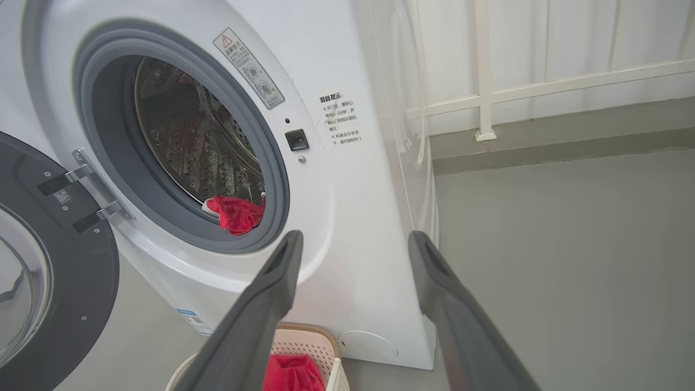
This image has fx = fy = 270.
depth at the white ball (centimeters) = white ball not visible
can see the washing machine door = yes
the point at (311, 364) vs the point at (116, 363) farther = point at (116, 363)
